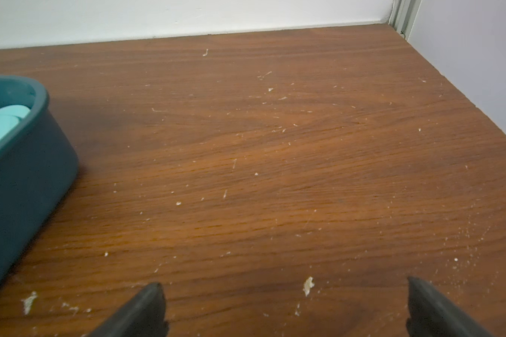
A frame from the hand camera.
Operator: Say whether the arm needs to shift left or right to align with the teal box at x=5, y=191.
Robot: left
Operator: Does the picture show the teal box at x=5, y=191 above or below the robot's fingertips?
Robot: above
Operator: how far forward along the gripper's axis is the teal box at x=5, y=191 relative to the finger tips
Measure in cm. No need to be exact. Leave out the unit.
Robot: 7
